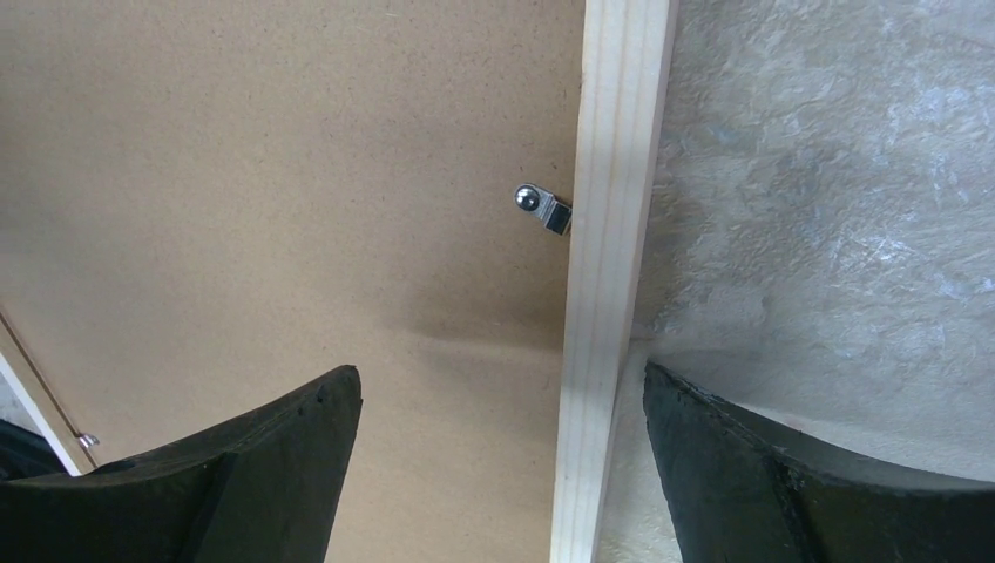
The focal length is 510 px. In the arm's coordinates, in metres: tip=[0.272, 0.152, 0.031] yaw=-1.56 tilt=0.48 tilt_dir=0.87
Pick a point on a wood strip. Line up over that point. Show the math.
Wood strip: at (627, 26)
Spot straight below the gripper: (518, 350)
Offset right in the picture ≈ 0.026 m
Offset up in the picture ≈ 0.092 m
Picture right, in the arm's axes = (cos(yaw), sin(yaw)) = (cos(-1.56), sin(-1.56)) = (0.011, -1.000)
Picture up, in the arm's axes = (-sin(yaw), cos(yaw)) = (1.000, 0.011)
Move = offset right · picture right + offset up · picture up = 0.026 · (0.011, -1.000) + 0.092 · (1.000, 0.011) = (0.092, -0.025) m
Goal = tip + move = (0.272, 0.152) + (0.092, -0.025) = (0.364, 0.127) m
Distance to move = √(0.092² + (-0.025)²) = 0.095 m
Lined up before moving (within 0.02 m)? 0.095 ≥ 0.02, so no
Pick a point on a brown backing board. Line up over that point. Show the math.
Brown backing board: at (271, 153)
Spot straight below the gripper: (518, 350)
Offset right in the picture ≈ -0.081 m
Offset up in the picture ≈ 0.055 m
Picture right, in the arm's axes = (cos(yaw), sin(yaw)) = (cos(-1.56), sin(-1.56)) = (0.011, -1.000)
Picture up, in the arm's axes = (-sin(yaw), cos(yaw)) = (1.000, 0.011)
Move = offset right · picture right + offset up · picture up = -0.081 · (0.011, -1.000) + 0.055 · (1.000, 0.011) = (0.054, 0.082) m
Goal = tip + move = (0.272, 0.152) + (0.054, 0.082) = (0.326, 0.234) m
Distance to move = √(0.054² + 0.082²) = 0.098 m
Lined up before moving (within 0.02 m)? 0.098 ≥ 0.02, so no
